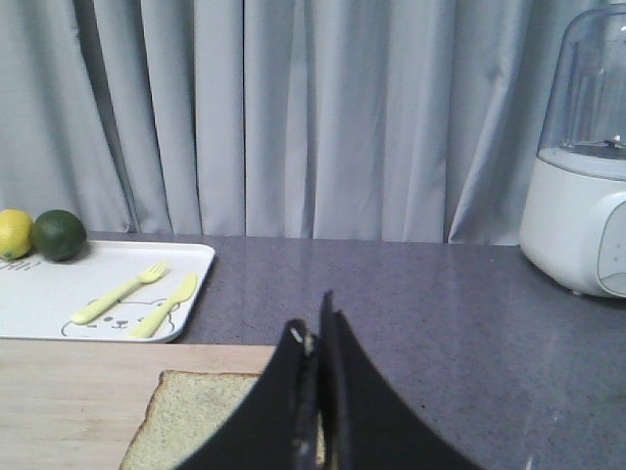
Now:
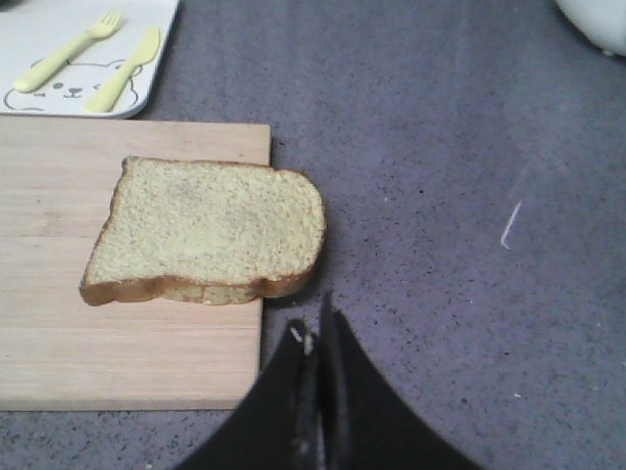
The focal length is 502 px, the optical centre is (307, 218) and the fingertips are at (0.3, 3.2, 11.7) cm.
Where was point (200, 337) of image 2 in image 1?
out of view
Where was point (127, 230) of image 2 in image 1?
[159, 431]
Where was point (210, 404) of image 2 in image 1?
out of view
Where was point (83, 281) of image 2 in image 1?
out of view
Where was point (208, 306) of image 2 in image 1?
out of view
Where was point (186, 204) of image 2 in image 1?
[212, 409]
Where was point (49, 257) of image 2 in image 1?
[86, 458]
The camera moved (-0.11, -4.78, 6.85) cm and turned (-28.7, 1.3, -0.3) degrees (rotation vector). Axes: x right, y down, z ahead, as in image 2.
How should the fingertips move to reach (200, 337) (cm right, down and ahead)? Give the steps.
In image 1: out of view, so can't triangulate
Estimated depth ≈ 29.0 cm
Right of the camera = (x − centre x) × depth ÷ focal length = (200 − 307) × 29.0 ÷ 502 = -6.2 cm
Down from the camera = (y − centre y) × depth ÷ focal length = (337 − 218) × 29.0 ÷ 502 = 6.9 cm
Offset = (right, down, depth) − fingertips = (-6.2, 6.9, 29.0) − (0.3, 3.2, 11.7) = (-6.5, 3.7, 17.3) cm
Would closing now pinch that exact spot? no
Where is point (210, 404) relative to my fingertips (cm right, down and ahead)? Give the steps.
In image 1: out of view, so can't triangulate
Estimated depth ≈ 26.8 cm
Right of the camera = (x − centre x) × depth ÷ focal length = (210 − 307) × 26.8 ÷ 502 = -5.2 cm
Down from the camera = (y − centre y) × depth ÷ focal length = (404 − 218) × 26.8 ÷ 502 = 9.9 cm
Offset = (right, down, depth) − fingertips = (-5.2, 9.9, 26.8) − (0.3, 3.2, 11.7) = (-5.5, 6.7, 15.1) cm
Would closing now pinch that exact spot? no
